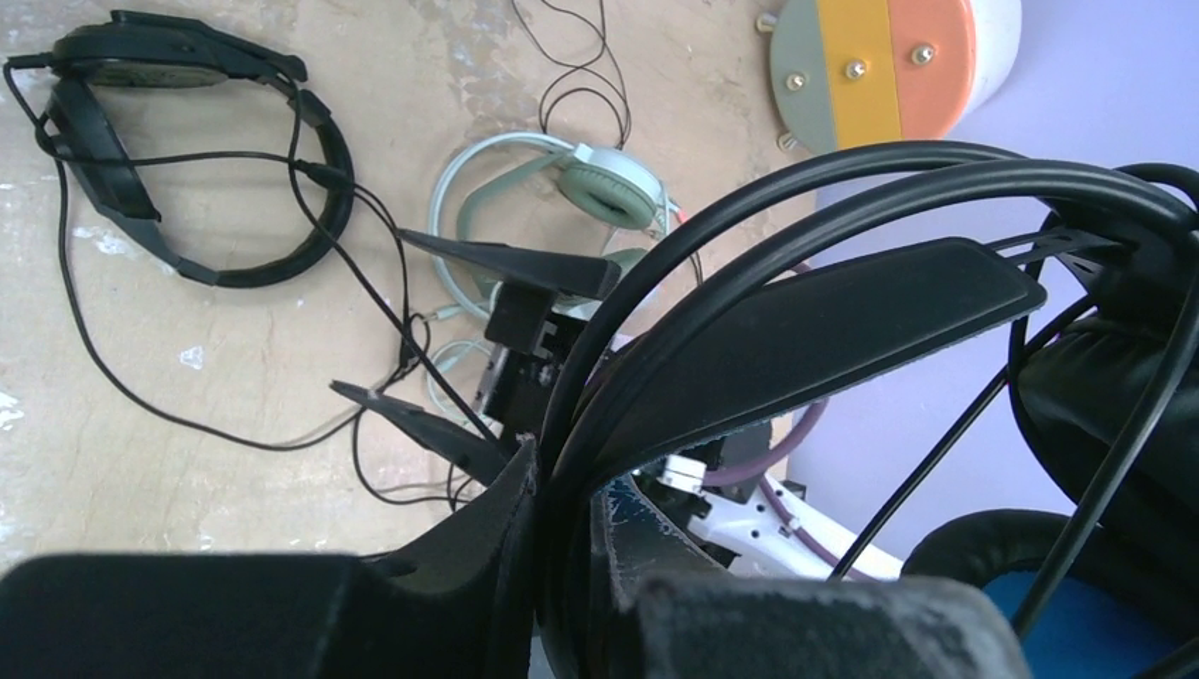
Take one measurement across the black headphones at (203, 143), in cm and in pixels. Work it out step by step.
Real size ≈ 16.5 cm
Endpoints: (90, 197), (310, 93)
Size in pixels = √((310 - 90)² + (197 - 93)²) = 243 px
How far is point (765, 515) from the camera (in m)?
0.419
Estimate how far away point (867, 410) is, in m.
0.881
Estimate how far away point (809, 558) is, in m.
0.415
